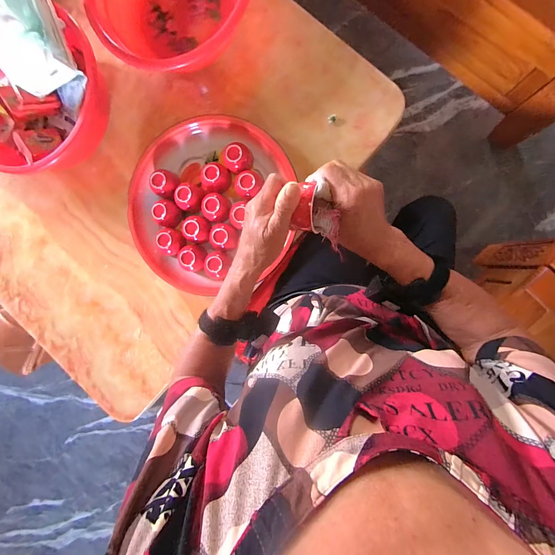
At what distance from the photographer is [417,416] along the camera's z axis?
0.737 ft

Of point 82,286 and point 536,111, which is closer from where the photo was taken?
point 82,286

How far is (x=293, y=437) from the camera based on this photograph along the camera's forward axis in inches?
8.46

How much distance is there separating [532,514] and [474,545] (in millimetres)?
44

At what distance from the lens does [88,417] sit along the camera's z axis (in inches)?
59.46

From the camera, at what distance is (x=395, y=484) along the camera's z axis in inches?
7.07

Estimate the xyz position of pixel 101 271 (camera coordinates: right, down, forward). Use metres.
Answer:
(-0.380, -0.014, 0.632)

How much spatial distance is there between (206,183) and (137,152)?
0.184 m

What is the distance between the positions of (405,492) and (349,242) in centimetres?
23.3

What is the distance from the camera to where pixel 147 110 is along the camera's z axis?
593mm

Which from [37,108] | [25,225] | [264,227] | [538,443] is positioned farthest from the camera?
[25,225]

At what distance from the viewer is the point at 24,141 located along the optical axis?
521mm

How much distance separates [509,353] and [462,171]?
97.4 centimetres

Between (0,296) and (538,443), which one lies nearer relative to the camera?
(538,443)

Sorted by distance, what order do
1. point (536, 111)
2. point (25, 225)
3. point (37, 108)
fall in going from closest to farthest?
point (37, 108)
point (25, 225)
point (536, 111)

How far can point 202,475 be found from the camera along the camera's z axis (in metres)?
0.218

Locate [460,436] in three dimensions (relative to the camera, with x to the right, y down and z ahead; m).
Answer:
(0.132, 0.115, 0.212)

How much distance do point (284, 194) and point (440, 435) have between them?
0.794 feet

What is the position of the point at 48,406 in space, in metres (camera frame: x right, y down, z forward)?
(-1.137, 0.639, 1.454)

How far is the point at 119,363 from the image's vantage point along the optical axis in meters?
0.647

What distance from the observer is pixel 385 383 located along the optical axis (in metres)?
0.255

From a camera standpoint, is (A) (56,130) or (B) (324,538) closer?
(B) (324,538)

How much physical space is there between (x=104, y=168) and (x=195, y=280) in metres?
0.300
